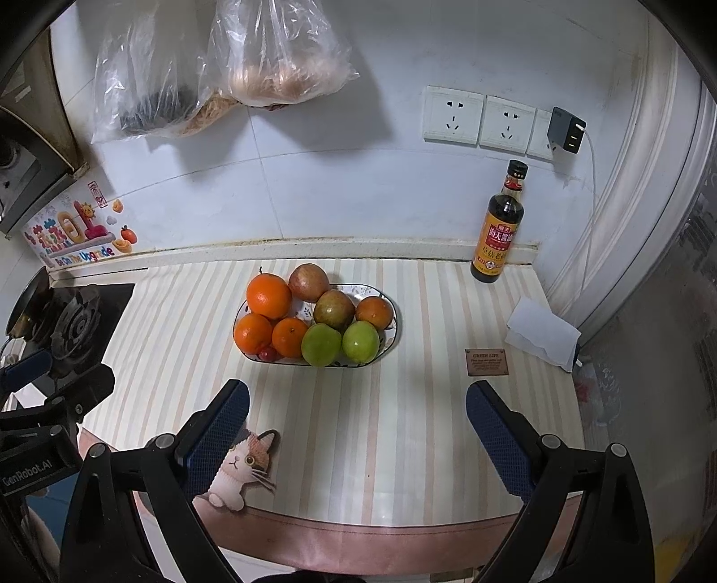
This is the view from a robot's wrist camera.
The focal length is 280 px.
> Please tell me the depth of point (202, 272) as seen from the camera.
About 0.592m.
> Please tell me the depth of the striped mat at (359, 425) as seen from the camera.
About 0.381m.
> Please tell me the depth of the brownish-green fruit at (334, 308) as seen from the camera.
About 0.427m.
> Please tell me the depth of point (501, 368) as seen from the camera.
About 0.415m.
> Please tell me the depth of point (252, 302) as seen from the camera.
About 0.444m.
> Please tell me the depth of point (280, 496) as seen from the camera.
About 0.318m.
